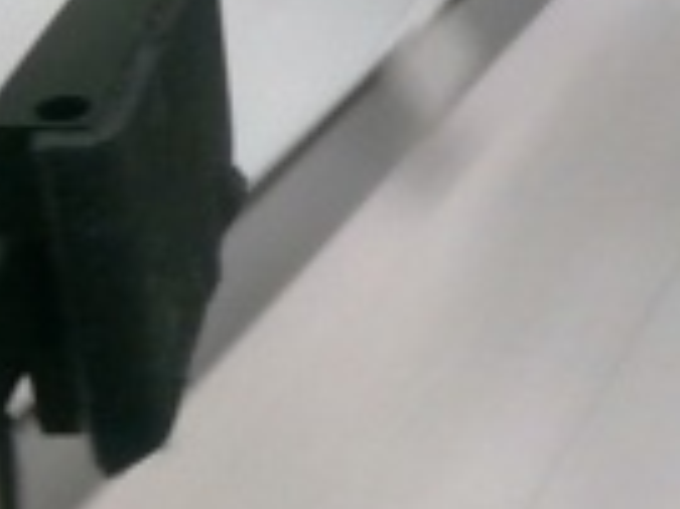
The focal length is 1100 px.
**What's the depth to the spot at (410,219)? Answer in a sentence.**
The spot at (410,219) has a depth from the camera of 0.269 m.

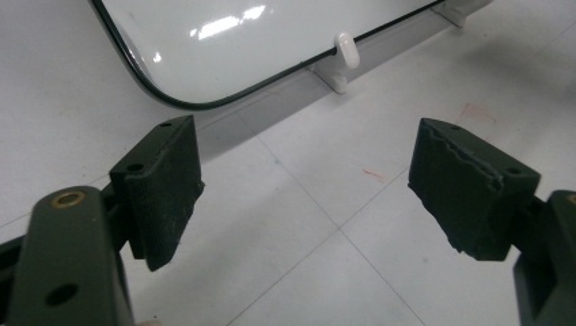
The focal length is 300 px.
**What's the depth to the spot at (177,25)? Answer in a sentence.**
The spot at (177,25) has a depth from the camera of 0.133 m.

